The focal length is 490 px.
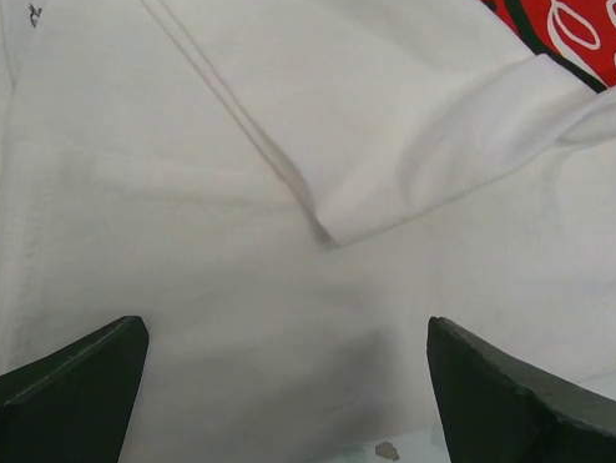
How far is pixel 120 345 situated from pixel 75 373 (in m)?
0.025

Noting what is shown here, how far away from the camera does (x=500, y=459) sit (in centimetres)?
9.3

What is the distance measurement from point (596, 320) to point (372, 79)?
134 mm

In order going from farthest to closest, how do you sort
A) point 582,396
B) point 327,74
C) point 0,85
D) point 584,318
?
point 584,318, point 327,74, point 0,85, point 582,396

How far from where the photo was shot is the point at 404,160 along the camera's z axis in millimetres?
179

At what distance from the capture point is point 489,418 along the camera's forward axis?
99 mm

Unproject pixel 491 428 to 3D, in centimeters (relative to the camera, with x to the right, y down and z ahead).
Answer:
(3.8, 4.1, 9.8)

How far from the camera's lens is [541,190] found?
196 mm

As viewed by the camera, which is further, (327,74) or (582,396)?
(327,74)

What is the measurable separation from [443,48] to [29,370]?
0.571ft

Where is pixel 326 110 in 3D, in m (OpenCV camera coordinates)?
(0.006, -0.043, 0.174)

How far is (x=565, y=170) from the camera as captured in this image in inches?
7.89

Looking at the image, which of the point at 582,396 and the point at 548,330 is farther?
the point at 548,330

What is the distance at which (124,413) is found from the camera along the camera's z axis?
0.129m

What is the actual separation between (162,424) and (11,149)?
95 millimetres

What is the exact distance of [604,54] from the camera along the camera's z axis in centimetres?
21.2

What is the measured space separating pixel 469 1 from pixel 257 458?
0.188m

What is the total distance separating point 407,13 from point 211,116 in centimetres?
8.6

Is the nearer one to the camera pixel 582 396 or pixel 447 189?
pixel 582 396

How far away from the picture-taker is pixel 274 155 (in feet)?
0.549

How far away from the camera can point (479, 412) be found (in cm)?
10.4

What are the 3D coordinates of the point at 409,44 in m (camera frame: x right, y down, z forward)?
(0.039, -0.071, 0.186)

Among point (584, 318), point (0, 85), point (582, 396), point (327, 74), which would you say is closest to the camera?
point (582, 396)
